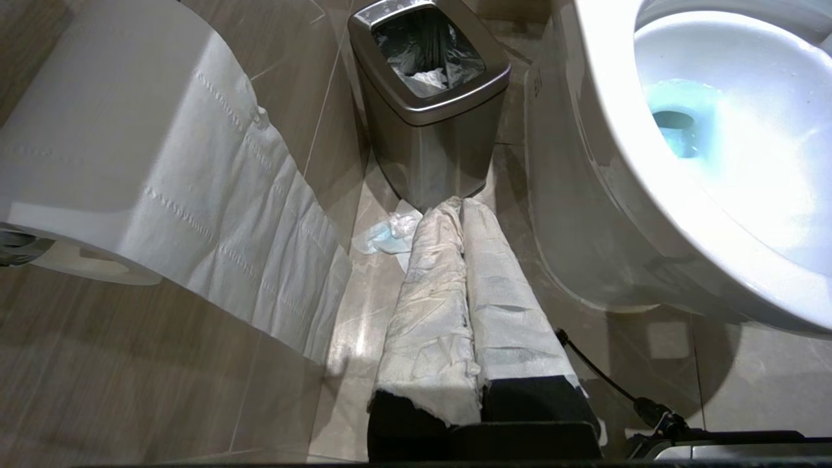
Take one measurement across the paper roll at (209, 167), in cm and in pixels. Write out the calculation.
True size ≈ 17.4 cm
Opposite edges: (20, 102), (319, 206)
Size in the image = √((319 - 20)² + (206 - 102)²) = 317 px
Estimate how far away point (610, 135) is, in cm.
38.9
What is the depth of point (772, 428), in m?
0.651
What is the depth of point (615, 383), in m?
0.684
